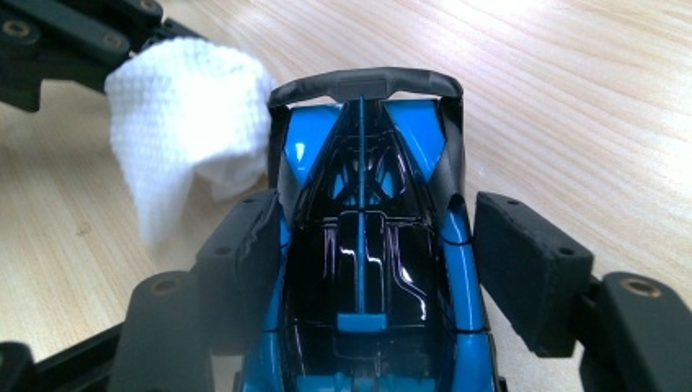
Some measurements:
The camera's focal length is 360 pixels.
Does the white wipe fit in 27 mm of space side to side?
Nope.
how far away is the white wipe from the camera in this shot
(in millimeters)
The z-distance from the camera to the white wipe is 114 mm.
